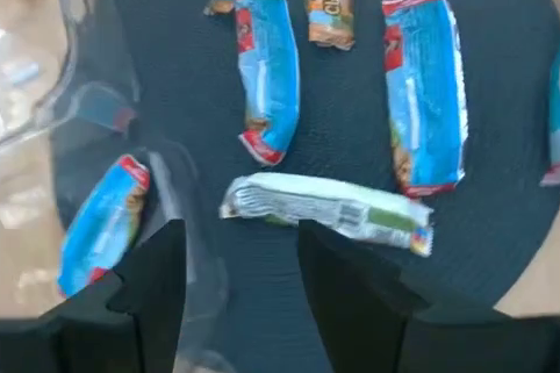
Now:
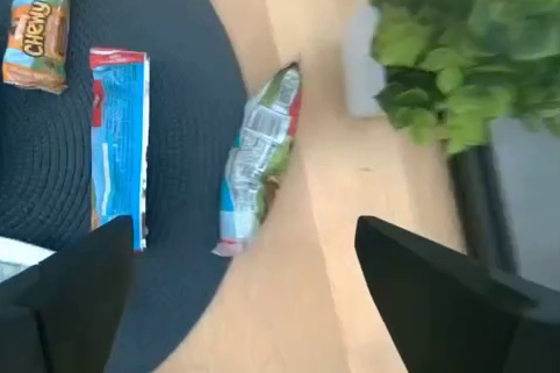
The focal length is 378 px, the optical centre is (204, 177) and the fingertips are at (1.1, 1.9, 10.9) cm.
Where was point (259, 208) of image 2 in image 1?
out of view
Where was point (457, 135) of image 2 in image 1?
out of view
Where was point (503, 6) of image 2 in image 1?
out of view
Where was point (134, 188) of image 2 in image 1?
[450, 116]
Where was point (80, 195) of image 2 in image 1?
[375, 137]
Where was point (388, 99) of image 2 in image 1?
out of view
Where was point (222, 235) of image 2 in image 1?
[556, 159]
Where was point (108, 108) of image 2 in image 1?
[410, 47]
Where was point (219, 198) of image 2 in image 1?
[547, 118]
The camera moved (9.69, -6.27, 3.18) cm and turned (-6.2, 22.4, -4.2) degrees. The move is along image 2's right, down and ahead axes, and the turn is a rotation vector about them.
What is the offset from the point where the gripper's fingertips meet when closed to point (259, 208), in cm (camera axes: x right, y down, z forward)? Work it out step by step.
Match in image 1: out of view, so can't triangulate
Depth by eye ≈ 23.9 cm
Right of the camera = (x − centre x) × depth / focal length = (259 − 204) × 23.9 / 378 = 3.5 cm
Down from the camera = (y − centre y) × depth / focal length = (208 − 177) × 23.9 / 378 = 2.0 cm
Offset = (right, down, depth) − fingertips = (3.5, 2.0, 23.9) − (1.1, 1.9, 10.9) = (2.4, 0.1, 13.0) cm
Between the fingers? no
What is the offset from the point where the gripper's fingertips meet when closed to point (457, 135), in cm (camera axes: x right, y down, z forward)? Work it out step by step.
Match in image 1: out of view, so can't triangulate
Depth by eye ≈ 15.4 cm
Right of the camera = (x − centre x) × depth / focal length = (457 − 204) × 15.4 / 378 = 10.3 cm
Down from the camera = (y − centre y) × depth / focal length = (135 − 177) × 15.4 / 378 = -1.7 cm
Offset = (right, down, depth) − fingertips = (10.3, -1.7, 15.4) − (1.1, 1.9, 10.9) = (9.2, -3.6, 4.5) cm
Between the fingers? no
